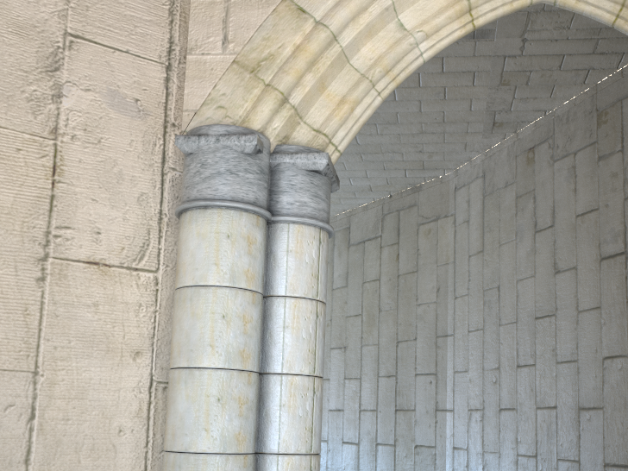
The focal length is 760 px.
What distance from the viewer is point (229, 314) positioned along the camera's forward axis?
2.15 meters

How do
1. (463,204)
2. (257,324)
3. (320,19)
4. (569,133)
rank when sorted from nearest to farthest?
(257,324) < (320,19) < (569,133) < (463,204)

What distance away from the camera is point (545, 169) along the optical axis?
5.82 meters

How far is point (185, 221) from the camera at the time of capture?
2258mm

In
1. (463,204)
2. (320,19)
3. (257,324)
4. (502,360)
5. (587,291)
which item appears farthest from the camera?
(463,204)

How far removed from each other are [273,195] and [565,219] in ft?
12.0

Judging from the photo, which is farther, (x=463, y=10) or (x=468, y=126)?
(x=468, y=126)

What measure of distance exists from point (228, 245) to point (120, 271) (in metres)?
0.36

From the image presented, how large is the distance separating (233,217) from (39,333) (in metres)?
0.63

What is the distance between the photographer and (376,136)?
6.52 metres

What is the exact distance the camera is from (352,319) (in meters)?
8.26

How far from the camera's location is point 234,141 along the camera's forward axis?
2.26 meters

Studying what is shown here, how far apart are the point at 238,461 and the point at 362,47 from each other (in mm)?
1338

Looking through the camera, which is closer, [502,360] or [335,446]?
[502,360]

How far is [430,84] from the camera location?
5521 mm

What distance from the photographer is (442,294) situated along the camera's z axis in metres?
7.10

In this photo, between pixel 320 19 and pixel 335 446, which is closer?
pixel 320 19

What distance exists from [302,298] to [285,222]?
0.79 feet

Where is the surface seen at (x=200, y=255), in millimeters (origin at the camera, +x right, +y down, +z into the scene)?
(-321, 59, 2195)

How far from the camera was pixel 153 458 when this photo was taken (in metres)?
2.26

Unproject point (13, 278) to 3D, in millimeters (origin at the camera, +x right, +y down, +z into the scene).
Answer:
(-829, 120, 2155)

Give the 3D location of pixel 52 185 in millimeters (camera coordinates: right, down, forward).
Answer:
(-752, -142, 2265)

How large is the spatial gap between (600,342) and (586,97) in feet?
5.80
